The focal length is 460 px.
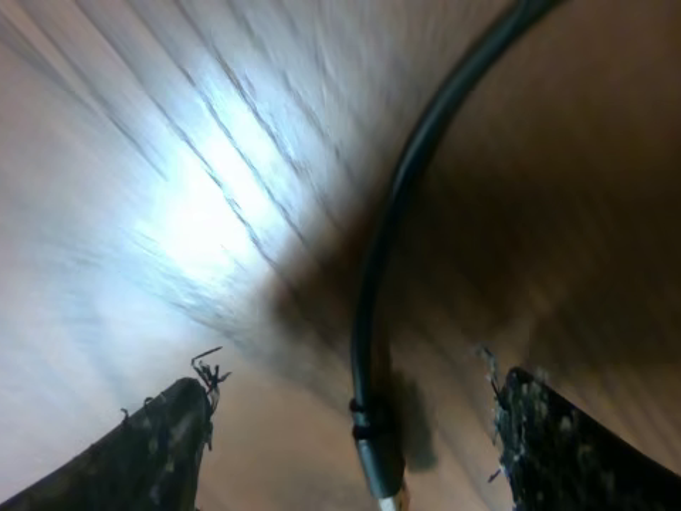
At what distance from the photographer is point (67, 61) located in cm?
9.1

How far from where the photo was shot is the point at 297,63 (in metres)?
0.08

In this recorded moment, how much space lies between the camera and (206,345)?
119 mm

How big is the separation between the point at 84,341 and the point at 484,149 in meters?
0.12

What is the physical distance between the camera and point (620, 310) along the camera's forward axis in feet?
0.30

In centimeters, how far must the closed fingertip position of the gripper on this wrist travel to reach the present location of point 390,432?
2.8

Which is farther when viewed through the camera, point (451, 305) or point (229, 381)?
point (229, 381)

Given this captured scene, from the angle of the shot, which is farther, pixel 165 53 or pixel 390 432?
pixel 390 432

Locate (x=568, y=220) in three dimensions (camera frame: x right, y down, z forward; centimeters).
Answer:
(4.3, -0.6, 8.6)

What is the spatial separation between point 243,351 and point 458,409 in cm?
5.6

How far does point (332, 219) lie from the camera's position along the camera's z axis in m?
0.10

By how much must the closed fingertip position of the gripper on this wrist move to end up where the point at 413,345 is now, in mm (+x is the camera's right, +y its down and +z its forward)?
(16, -14, 11)

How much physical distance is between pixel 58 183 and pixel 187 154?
1.37 inches

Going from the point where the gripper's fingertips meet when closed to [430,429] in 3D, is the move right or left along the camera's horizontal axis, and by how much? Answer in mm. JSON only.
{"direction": "right", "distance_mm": 23}

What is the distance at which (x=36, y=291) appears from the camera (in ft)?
0.40

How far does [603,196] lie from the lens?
82 millimetres

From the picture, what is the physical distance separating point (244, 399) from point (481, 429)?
62 mm

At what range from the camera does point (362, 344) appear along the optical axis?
0.350 feet

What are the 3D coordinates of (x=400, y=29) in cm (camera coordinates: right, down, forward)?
(1.0, -3.8, 7.6)

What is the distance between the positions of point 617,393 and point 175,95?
0.370 ft

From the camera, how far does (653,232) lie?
0.273 feet

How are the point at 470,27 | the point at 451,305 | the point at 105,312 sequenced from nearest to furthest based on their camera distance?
the point at 470,27 < the point at 451,305 < the point at 105,312

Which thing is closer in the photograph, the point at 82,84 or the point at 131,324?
the point at 82,84

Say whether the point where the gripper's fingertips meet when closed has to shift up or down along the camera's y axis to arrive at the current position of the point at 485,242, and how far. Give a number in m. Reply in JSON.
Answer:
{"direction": "up", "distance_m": 0.037}

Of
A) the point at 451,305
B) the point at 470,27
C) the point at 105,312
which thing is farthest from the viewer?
the point at 105,312

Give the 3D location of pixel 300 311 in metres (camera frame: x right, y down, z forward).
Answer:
(-0.009, 0.013, 0.108)

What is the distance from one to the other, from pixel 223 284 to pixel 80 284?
4.1 cm
